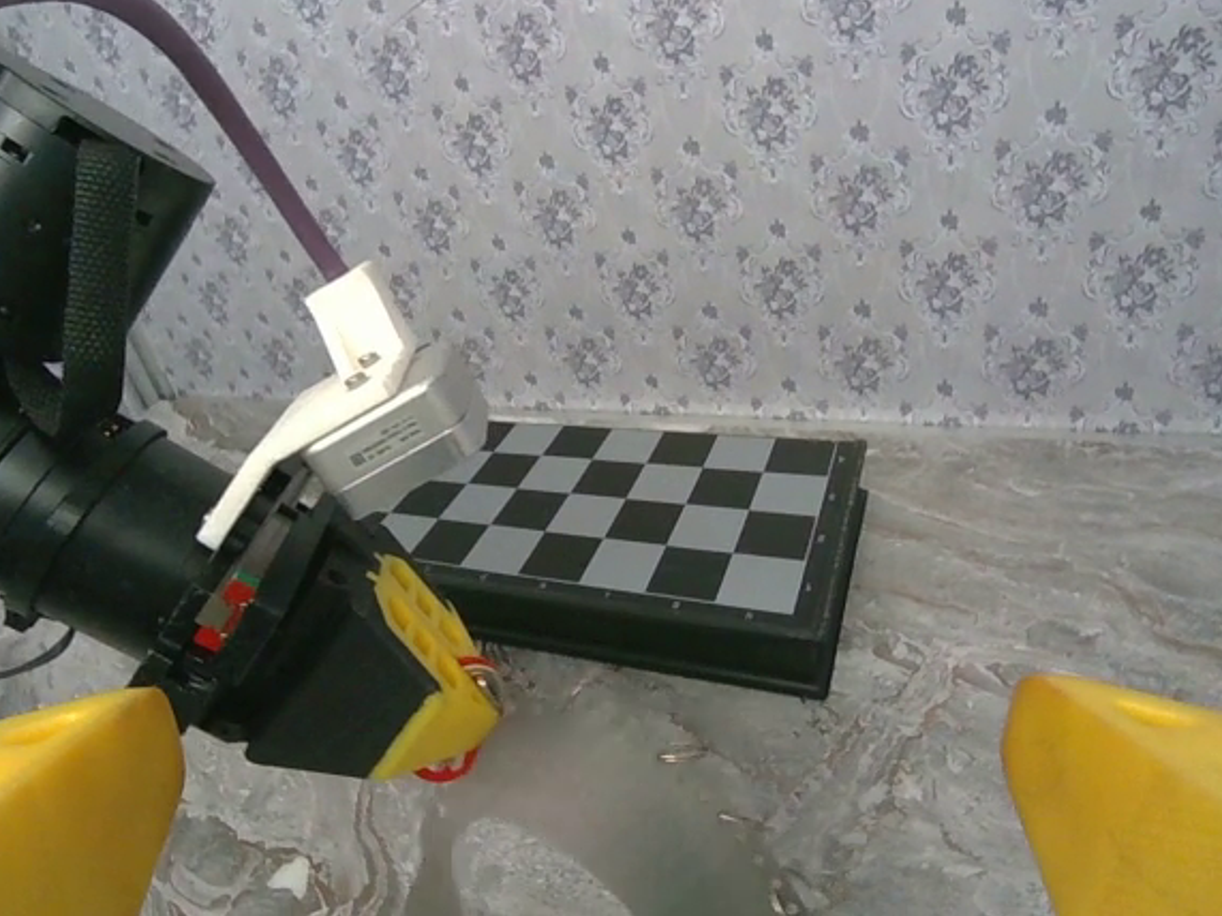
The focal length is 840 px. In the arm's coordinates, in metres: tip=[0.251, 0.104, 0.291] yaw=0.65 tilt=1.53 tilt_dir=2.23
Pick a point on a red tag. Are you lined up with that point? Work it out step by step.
Red tag: pixel (448, 771)
Spot straight below the gripper: below the image
Error right in the image ≈ -0.074 m
Error up in the image ≈ 0.118 m
Image right, in the arm's axes = (cos(yaw), sin(yaw)) = (cos(0.65), sin(0.65)) = (0.796, 0.605)
Image up, in the arm's axes = (-sin(yaw), cos(yaw)) = (-0.605, 0.796)
Move = error right * image right + error up * image up = -0.074 * (0.796, 0.605) + 0.118 * (-0.605, 0.796) = (-0.130, 0.049) m
Target = tip + move = (0.251, 0.104) + (-0.130, 0.049) = (0.121, 0.153) m
Distance to move = sqrt((-0.130)^2 + 0.049^2) = 0.139 m
Lined up (within 0.02 m)? 0.139 >= 0.02, so no
